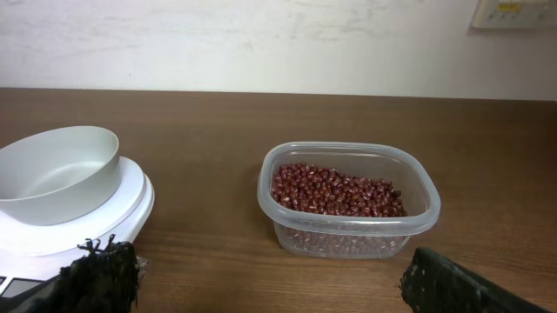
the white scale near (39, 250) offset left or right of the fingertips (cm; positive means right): -21.1
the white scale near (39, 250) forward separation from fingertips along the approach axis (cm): 11.8
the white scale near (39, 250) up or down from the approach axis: down
